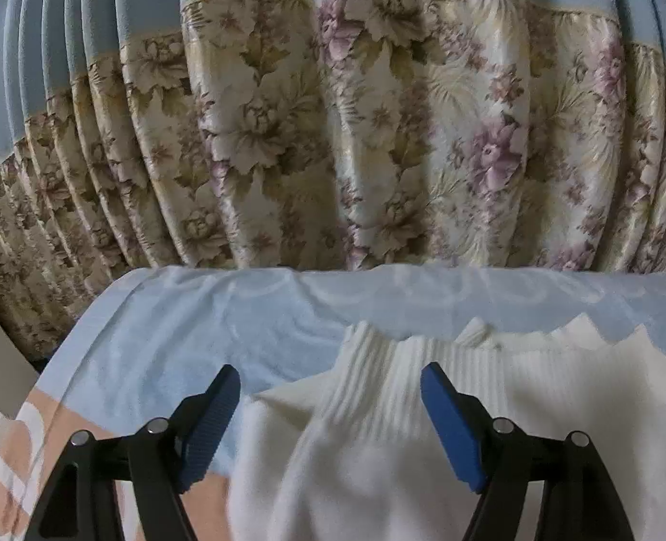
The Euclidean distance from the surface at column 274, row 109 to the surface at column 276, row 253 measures 265 mm.
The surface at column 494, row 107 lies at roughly 314 mm from the camera.
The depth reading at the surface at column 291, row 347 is 249 mm.
